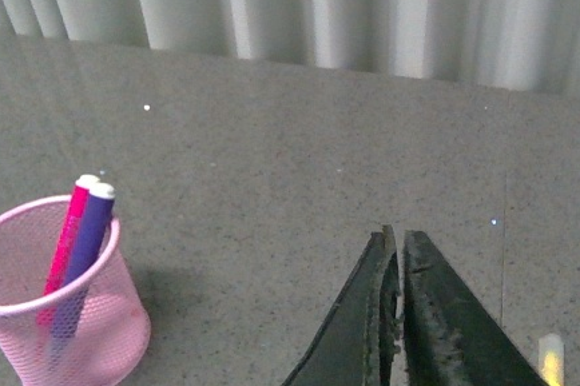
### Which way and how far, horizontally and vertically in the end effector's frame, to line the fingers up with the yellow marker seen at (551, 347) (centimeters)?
Right by 11.8 cm, down by 22.6 cm.

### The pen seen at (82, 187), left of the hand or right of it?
Left.

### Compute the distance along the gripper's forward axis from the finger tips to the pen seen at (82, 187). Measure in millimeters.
176 mm.

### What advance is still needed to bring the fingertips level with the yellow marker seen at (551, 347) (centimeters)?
15.0 cm.

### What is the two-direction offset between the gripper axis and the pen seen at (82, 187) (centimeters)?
Left by 17.0 cm, down by 11.7 cm.

